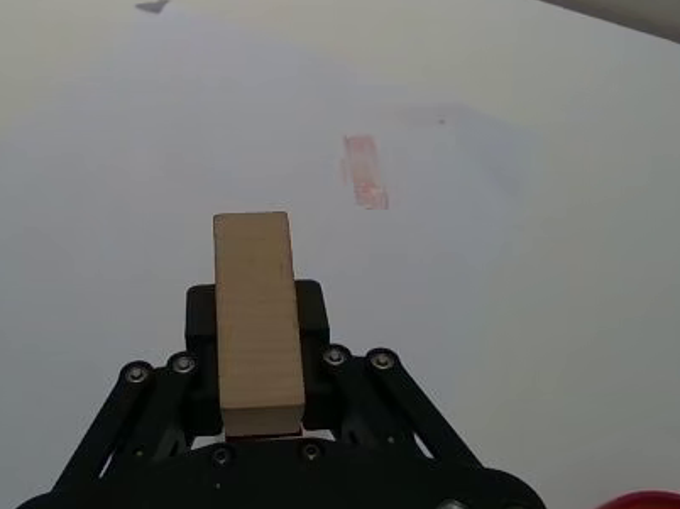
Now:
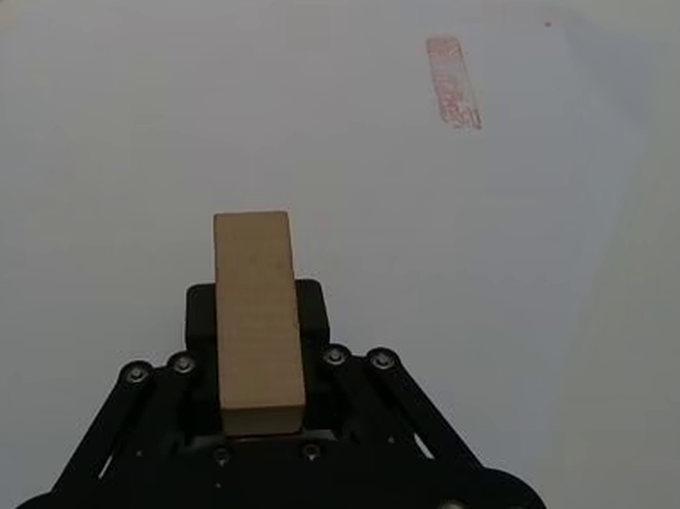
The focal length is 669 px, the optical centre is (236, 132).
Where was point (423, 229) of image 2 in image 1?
[337, 293]
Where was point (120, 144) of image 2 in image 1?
[89, 227]
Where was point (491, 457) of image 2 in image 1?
hidden
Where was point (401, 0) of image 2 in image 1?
[325, 104]
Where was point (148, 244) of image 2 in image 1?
[110, 309]
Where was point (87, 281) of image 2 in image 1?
[59, 341]
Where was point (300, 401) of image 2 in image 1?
on the gripper
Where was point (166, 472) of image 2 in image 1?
on the gripper
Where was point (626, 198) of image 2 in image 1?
[504, 265]
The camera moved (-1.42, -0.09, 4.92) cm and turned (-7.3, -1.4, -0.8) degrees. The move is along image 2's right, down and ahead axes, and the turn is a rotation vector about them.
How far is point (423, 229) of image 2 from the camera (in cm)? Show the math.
Same point in image 1: (337, 293)
Lens distortion: small
Corrected for the turn = (337, 293) rotated by (7.3, 1.4, 0.8) degrees = (350, 207)
Disparity in x = 350 - 423 = -73 px
Pixels from centre = 350 - 236 = 114 px
Depth = (focal length * move right - pixels from centre * move ahead) / disparity = (669 * (-1.42) - 114 * 4.92) / (-73) = (-949.98 - 560.88) / (-73) = -1510.86 / (-73) = 20.7 cm
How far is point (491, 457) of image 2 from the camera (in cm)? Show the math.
Same point in image 1: hidden, so can't triangulate
Estimated depth ~ 16.5 cm
